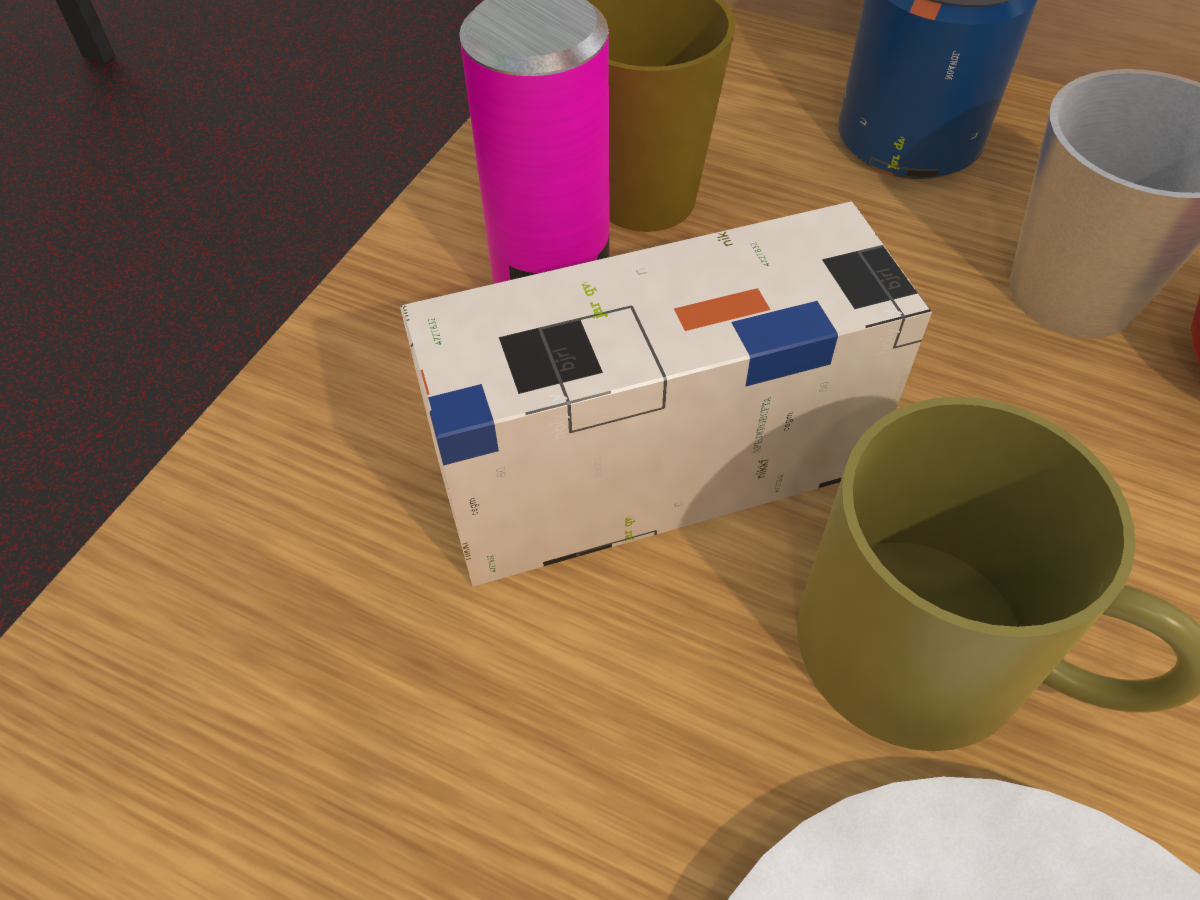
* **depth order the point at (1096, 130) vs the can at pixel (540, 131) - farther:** The point at (1096, 130)
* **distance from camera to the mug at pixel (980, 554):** 35.6 centimeters
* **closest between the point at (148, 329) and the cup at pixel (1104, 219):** The cup at pixel (1104, 219)
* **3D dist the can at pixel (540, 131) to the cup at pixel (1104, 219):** 21.8 centimeters
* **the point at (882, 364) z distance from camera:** 33.4 centimeters
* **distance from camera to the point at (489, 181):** 38.3 centimeters
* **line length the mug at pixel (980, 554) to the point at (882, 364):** 8.2 centimeters
